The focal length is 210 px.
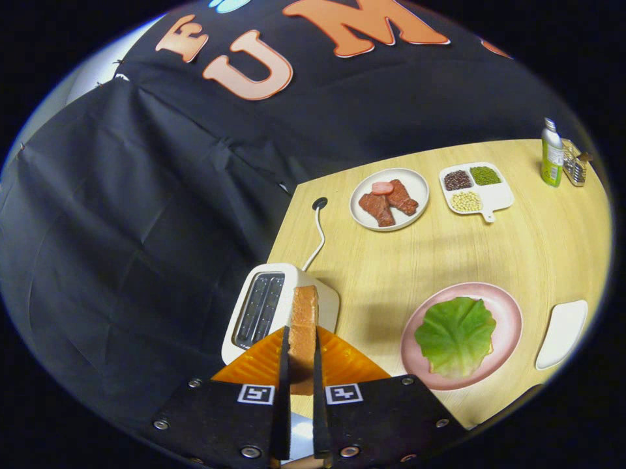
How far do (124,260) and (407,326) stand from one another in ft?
2.917

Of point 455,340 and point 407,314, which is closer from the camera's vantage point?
point 455,340

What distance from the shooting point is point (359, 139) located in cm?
67.4

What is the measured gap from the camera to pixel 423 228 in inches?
16.00

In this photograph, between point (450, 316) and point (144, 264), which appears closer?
point (450, 316)

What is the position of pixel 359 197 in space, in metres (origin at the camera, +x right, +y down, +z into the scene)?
(0.125, -0.115, 0.555)

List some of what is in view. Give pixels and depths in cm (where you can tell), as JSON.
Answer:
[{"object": "small rack", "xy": [575, 169]}, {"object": "white toaster", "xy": [263, 309], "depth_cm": 30.2}, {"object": "leafy greens", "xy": [455, 334], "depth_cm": 22.9}, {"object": "white tray", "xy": [563, 333]}, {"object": "green bottle", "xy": [551, 154]}, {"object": "white cord", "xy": [322, 242]}]

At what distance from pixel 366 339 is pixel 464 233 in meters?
0.296

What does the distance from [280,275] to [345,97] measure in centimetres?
62.1

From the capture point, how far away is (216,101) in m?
0.662

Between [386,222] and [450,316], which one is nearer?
[450,316]

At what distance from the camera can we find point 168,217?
718mm

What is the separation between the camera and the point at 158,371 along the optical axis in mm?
480

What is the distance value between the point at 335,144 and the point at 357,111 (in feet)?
0.652

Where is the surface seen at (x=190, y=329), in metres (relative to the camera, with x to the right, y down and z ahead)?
(-0.480, 0.430, 0.664)

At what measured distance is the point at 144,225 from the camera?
645 mm

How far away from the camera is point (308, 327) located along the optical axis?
0.397 feet

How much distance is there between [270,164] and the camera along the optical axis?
0.941 meters
